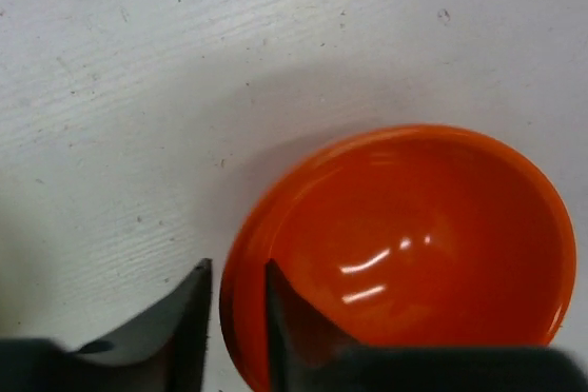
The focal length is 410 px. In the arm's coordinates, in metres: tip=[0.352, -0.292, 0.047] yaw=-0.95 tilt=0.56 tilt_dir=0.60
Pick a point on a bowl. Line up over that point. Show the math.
Bowl: pixel (409, 237)
Where the gripper would land: (234, 287)
Gap right in the picture ≈ 0.067 m
Gap up in the picture ≈ 0.015 m
Picture right, in the arm's axes = (cos(yaw), sin(yaw)) = (cos(-0.95), sin(-0.95)) = (0.582, -0.813)
Picture up, in the arm's axes = (-sin(yaw), cos(yaw)) = (0.813, 0.582)
Move = gap right × picture right + gap up × picture up = 0.067 × (0.582, -0.813) + 0.015 × (0.813, 0.582) = (0.051, -0.046) m
Goal = tip + move = (0.352, -0.292) + (0.051, -0.046) = (0.403, -0.338) m
Length of the move = √(0.051² + (-0.046)²) = 0.069 m
Lined up to begin with (within 0.02 m)? 0.069 ≥ 0.02, so no
